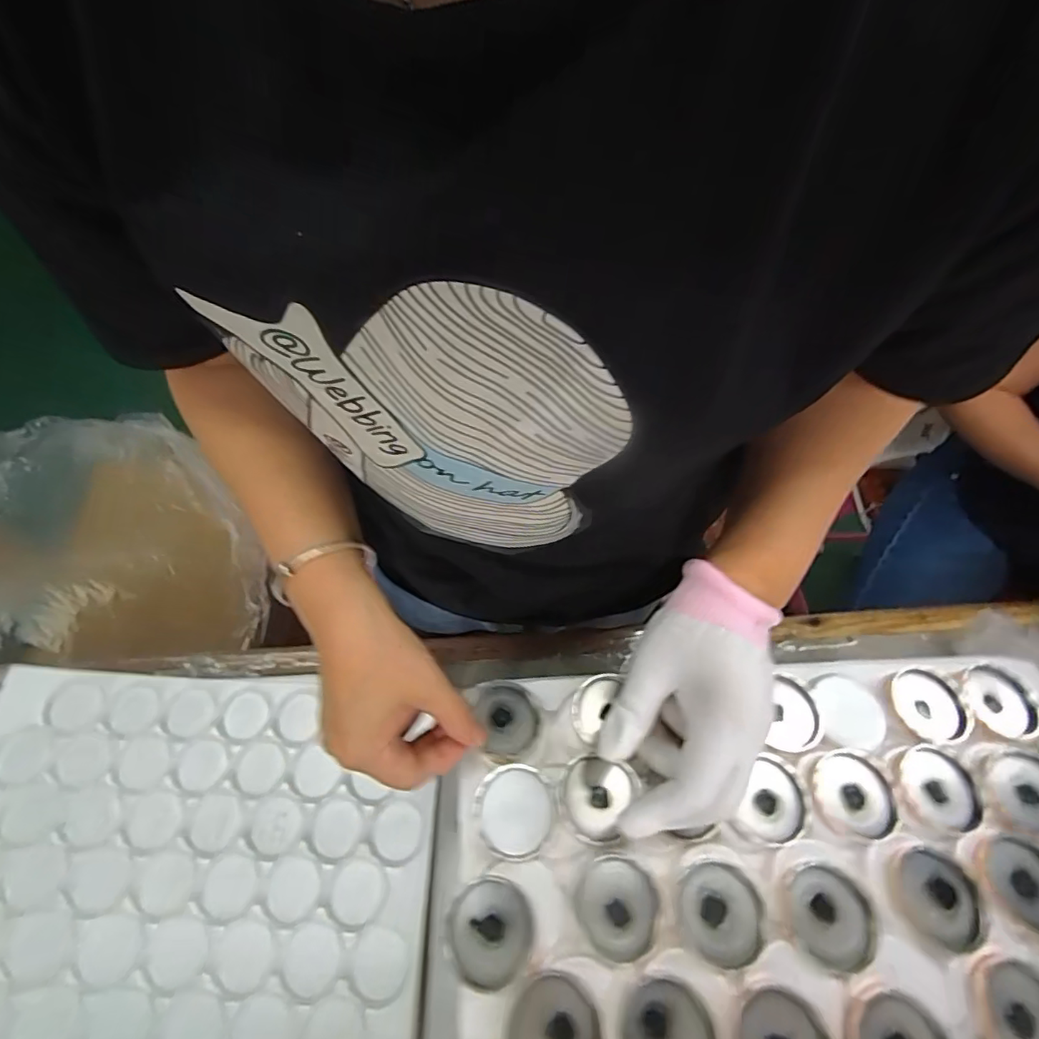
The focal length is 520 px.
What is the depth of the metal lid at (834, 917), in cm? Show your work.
Edges: (829, 867), (829, 969)
Actual span: about 5.5 cm
Span in pixels = 969 - 867 = 102 px
Depth = focal length * actual span / span in pixels = 520 * 5.5 / 102 = 28.0 cm
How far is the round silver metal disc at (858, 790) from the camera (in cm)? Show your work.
Edges: (851, 753), (851, 834)
Actual span: about 5.0 cm
Span in pixels = 834 - 753 = 81 px
Depth = focal length * actual span / span in pixels = 520 * 5.0 / 81 = 32.1 cm
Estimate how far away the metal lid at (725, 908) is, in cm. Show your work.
Edges: (720, 862), (720, 968)
Actual span: about 5.8 cm
Span in pixels = 968 - 862 = 106 px
Depth = focal length * actual span / span in pixels = 520 * 5.8 / 106 = 28.5 cm
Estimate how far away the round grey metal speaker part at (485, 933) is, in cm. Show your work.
Edges: (490, 876), (490, 990)
Actual span: about 6.2 cm
Span in pixels = 990 - 876 = 114 px
Depth = focal length * actual span / span in pixels = 520 * 6.2 / 114 = 28.3 cm
